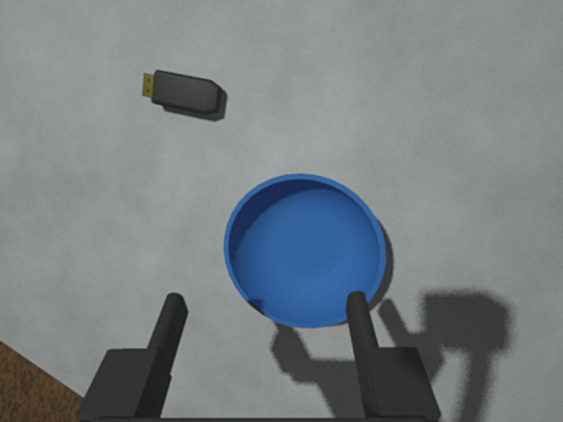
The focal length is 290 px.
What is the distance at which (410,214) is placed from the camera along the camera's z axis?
0.176 m

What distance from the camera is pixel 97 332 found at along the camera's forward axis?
244mm

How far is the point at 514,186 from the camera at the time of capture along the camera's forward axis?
16.2 cm

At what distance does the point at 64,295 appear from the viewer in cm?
24.3

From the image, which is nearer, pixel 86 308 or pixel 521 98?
pixel 521 98

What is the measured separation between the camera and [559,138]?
153mm

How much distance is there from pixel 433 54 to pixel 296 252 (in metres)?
0.136

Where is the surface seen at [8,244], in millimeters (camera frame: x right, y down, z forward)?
(-227, 28, 244)

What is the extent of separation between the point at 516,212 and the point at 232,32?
193mm

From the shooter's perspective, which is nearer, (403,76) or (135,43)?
(403,76)

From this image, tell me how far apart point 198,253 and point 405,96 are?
0.166 metres

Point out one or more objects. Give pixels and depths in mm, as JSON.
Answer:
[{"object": "plug", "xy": [182, 91], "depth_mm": 178}, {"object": "bowl", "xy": [303, 250], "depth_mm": 189}]

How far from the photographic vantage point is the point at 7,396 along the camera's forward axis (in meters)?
1.648

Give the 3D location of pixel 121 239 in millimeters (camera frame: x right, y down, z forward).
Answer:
(-120, 21, 220)

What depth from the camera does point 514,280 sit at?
172 mm

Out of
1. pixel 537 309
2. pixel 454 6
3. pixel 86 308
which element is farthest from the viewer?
pixel 86 308

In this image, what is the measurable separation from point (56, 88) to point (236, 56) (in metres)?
0.133

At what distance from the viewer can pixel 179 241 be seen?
0.211m
